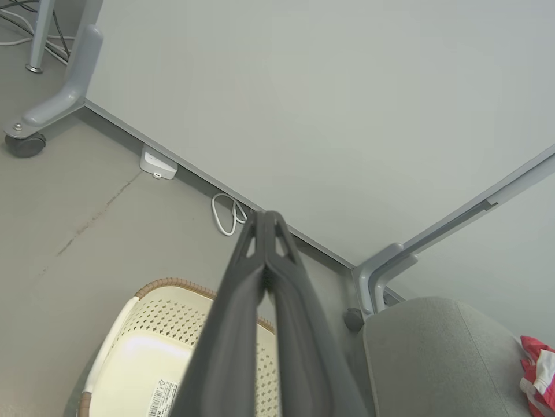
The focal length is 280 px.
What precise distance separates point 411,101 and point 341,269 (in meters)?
0.635

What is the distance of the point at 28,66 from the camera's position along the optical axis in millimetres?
698

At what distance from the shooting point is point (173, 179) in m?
0.790

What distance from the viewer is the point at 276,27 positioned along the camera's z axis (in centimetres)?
54.1

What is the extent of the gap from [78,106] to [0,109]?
0.156m

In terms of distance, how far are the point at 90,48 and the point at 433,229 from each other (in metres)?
0.992

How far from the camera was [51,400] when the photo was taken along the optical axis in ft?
1.213

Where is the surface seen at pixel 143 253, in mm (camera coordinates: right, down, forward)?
(-285, 97, 597)

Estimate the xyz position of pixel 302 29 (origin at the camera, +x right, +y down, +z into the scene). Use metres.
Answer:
(0.050, -0.352, 0.541)

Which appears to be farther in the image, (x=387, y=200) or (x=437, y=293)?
(x=437, y=293)

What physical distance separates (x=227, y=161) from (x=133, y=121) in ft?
0.822

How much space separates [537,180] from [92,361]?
1040mm

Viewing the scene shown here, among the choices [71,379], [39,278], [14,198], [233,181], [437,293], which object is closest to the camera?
[71,379]

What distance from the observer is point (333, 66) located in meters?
0.581

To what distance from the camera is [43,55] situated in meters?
0.760

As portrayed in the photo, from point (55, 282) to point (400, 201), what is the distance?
0.797 metres

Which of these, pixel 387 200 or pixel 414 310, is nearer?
pixel 414 310

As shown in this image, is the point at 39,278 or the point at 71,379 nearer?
the point at 71,379

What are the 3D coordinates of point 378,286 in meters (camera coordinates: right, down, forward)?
(0.348, 0.267, 0.980)

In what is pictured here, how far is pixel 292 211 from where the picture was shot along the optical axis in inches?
32.74

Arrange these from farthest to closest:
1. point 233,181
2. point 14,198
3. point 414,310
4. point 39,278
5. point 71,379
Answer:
point 233,181
point 414,310
point 14,198
point 39,278
point 71,379

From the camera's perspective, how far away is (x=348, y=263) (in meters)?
0.959

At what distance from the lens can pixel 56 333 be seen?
421mm
